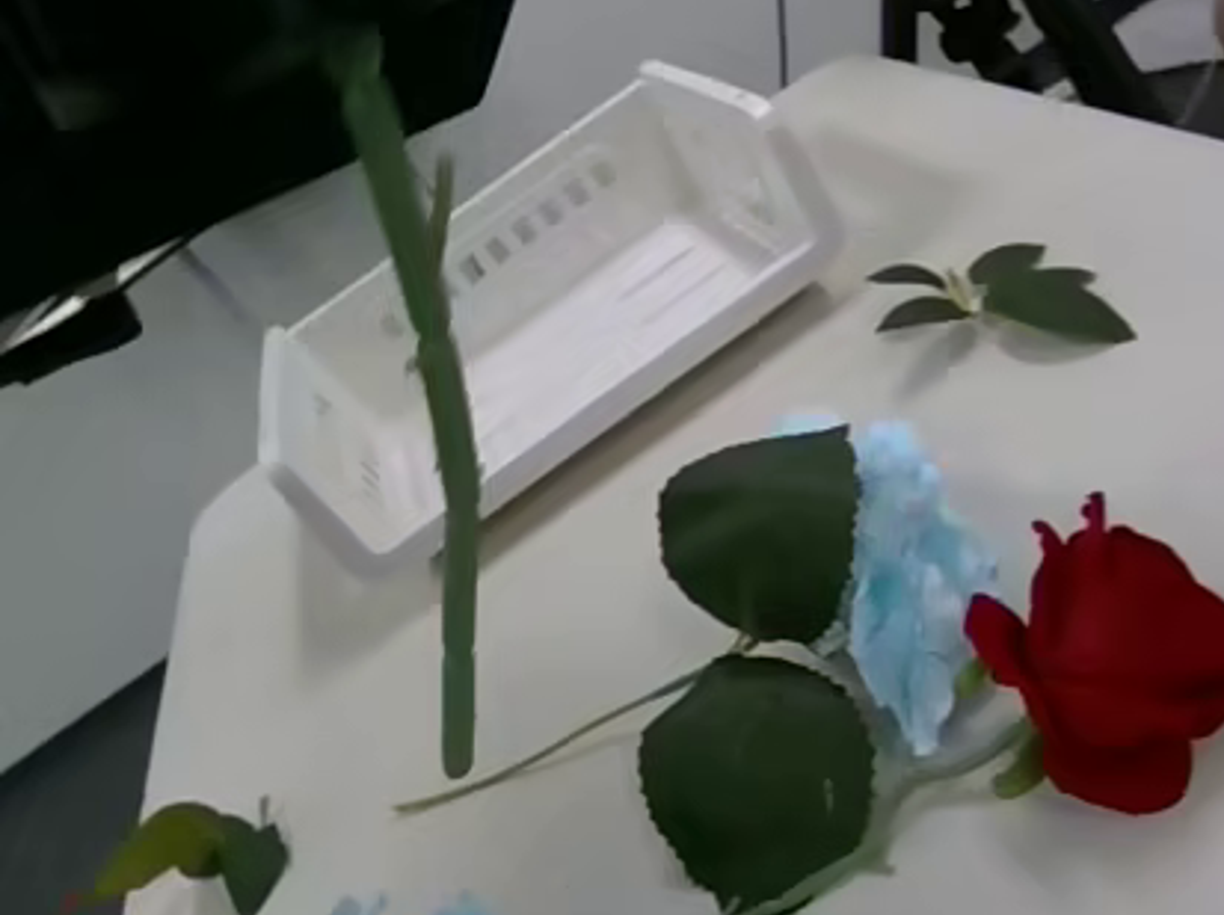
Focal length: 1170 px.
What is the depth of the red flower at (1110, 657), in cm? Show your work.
Actual size ~ 7.7 cm
Endpoints: (1031, 755), (1185, 566)
Apparent size = sqrt((1185 - 1031)**2 + (755 - 566)**2) = 244 px
Depth = focal length * actual size / apparent size = 1170 * 7.7 / 244 = 36.9 cm
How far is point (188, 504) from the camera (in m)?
2.463
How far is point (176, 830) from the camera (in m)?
0.586
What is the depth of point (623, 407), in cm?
70.2
